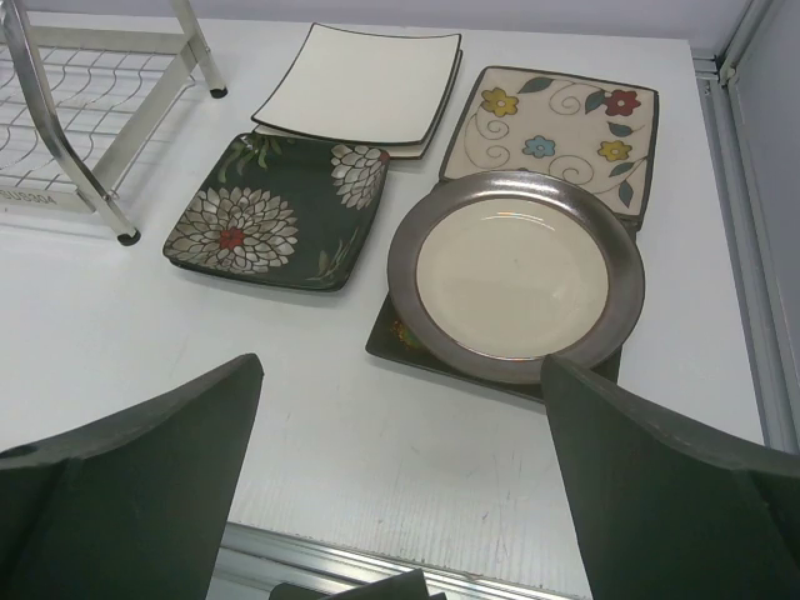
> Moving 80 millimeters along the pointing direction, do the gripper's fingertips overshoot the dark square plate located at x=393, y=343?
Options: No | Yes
No
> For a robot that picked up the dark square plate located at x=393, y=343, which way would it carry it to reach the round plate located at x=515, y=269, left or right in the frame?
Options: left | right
right
